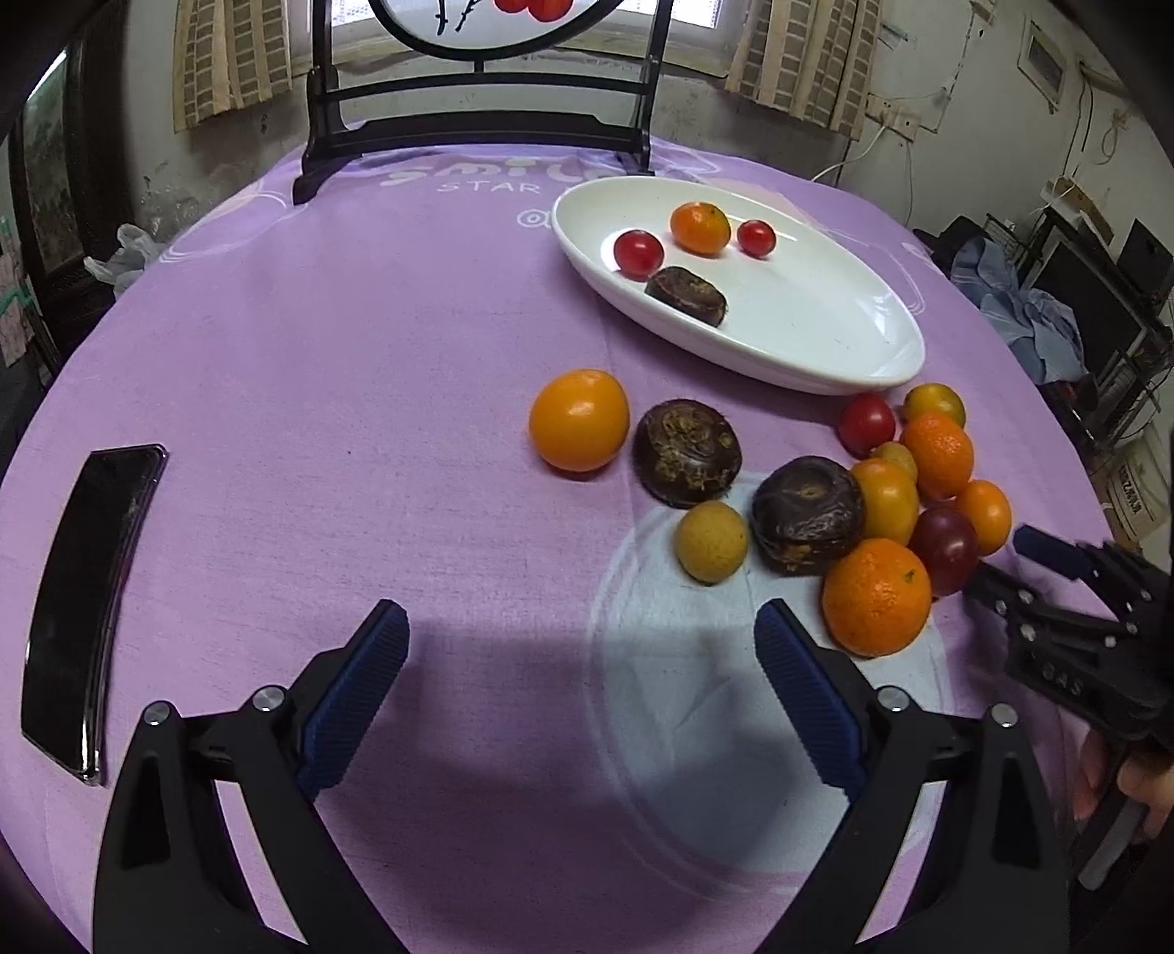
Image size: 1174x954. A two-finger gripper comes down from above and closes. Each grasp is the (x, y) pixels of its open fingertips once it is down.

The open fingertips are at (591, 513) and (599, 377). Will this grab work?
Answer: Yes

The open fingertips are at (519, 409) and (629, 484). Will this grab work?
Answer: Yes

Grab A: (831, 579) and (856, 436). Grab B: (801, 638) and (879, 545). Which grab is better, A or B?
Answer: B

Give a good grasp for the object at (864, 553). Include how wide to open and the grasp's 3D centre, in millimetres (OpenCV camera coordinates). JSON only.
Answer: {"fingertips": [[771, 644], [874, 520]], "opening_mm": 82, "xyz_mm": [94, 34, 148]}

